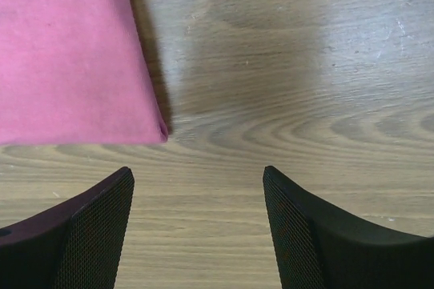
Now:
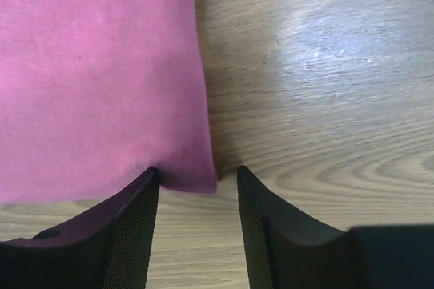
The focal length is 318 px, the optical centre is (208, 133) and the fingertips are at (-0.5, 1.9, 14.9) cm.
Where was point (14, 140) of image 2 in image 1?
[9, 92]
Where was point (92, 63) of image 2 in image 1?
[58, 29]
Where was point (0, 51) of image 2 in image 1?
out of view
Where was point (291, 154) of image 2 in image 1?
[218, 114]
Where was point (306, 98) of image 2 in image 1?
[222, 65]
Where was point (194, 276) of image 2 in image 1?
[154, 222]
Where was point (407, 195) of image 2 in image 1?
[322, 157]
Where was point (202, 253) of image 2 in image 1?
[158, 200]
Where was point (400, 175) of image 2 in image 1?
[313, 138]
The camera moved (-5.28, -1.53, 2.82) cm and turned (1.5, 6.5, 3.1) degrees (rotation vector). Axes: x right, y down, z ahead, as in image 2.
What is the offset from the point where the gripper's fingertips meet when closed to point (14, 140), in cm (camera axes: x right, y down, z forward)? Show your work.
In image 1: (9, 92)
Lens distortion: small
Corrected for the turn = (9, 92) rotated by (-1.5, -6.5, -3.1) degrees = (-47, 110)
Shift in x = -47 - 14 = -61 px
Pixels from centre = -47 - 208 = -255 px
Depth = (focal length * move right - pixels from centre * move ahead) / shift = (318 * (-5.28) - (-255) * 2.82) / (-61) = (-1679.04 - (-719.1)) / (-61) = -959.94 / (-61) = 15.7 cm
Right of the camera = (x - centre x) * depth / focal length = (14 - 208) * 15.7 / 318 = -9.6 cm
Down from the camera = (y - centre y) * depth / focal length = (140 - 133) * 15.7 / 318 = 0.3 cm
Offset = (right, down, depth) - fingertips = (-9.6, 0.3, 15.7) - (-0.5, 1.9, 14.9) = (-9.1, -1.6, 0.8) cm
Between the fingers? no
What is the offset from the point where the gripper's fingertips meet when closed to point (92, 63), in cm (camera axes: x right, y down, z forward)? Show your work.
In image 1: (58, 29)
Lens distortion: small
Corrected for the turn = (58, 29) rotated by (-1.5, -6.5, -3.1) degrees = (7, 41)
Shift in x = 7 - 92 = -85 px
Pixels from centre = 7 - 208 = -201 px
Depth = (focal length * move right - pixels from centre * move ahead) / shift = (318 * (-5.28) - (-201) * 2.82) / (-85) = (-1679.04 - (-566.82)) / (-85) = -1112.22 / (-85) = 13.1 cm
Right of the camera = (x - centre x) * depth / focal length = (92 - 208) * 13.1 / 318 = -4.8 cm
Down from the camera = (y - centre y) * depth / focal length = (63 - 133) * 13.1 / 318 = -2.9 cm
Offset = (right, down, depth) - fingertips = (-4.8, -2.9, 13.1) - (-0.5, 1.9, 14.9) = (-4.3, -4.8, -1.8) cm
Between the fingers? no
